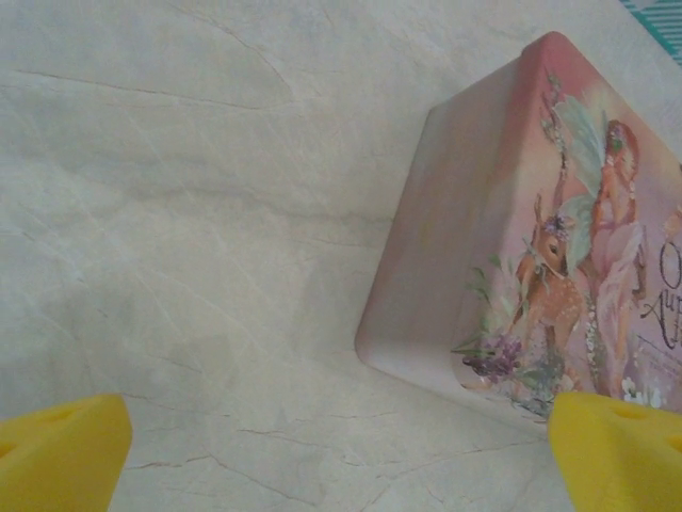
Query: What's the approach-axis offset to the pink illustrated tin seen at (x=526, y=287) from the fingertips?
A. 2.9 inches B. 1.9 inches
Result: A. 2.9 inches
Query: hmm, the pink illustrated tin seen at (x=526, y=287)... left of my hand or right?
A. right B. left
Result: A. right
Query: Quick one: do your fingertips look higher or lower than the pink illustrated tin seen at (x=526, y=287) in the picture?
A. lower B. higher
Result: A. lower
